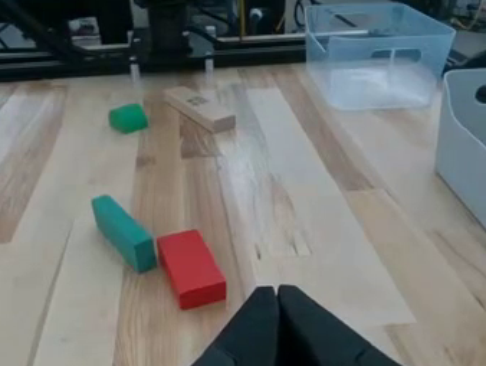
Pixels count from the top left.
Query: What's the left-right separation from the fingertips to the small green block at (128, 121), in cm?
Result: left by 12.4 cm
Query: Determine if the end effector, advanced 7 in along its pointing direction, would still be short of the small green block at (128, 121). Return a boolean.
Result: true
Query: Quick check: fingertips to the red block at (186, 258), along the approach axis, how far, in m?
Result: 0.182 m
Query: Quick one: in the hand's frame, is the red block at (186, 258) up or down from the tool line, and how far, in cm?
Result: down by 7.1 cm
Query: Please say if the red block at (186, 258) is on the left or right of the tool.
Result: left
